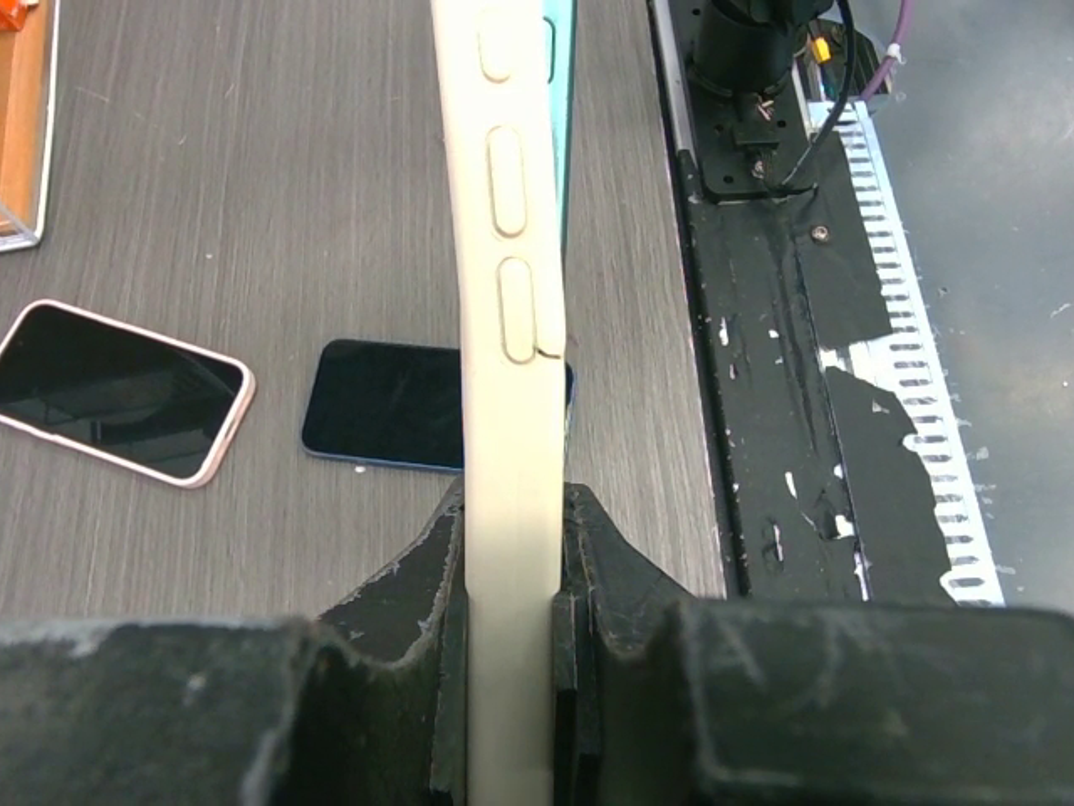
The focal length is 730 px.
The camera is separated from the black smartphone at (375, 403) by 0.404m.
